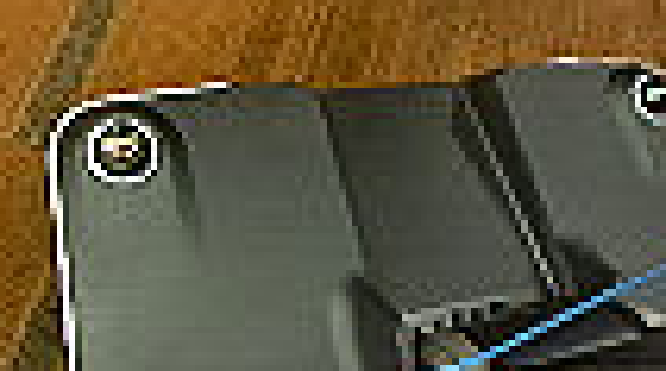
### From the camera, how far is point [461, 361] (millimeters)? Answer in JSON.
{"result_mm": 360}

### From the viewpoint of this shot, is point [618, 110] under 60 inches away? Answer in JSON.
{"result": true}

